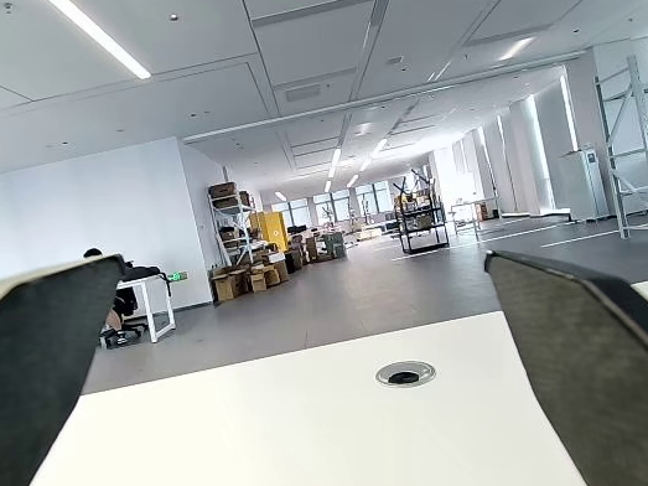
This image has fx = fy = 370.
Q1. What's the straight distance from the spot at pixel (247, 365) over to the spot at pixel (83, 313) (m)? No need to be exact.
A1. 0.56

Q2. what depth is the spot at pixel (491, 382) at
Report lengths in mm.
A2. 383

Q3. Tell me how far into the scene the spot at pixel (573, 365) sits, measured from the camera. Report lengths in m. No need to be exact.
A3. 0.06

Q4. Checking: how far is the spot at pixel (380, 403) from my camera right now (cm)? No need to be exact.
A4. 38

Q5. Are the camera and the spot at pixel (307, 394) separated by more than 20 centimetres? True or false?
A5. true

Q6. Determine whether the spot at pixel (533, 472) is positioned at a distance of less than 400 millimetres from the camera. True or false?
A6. true

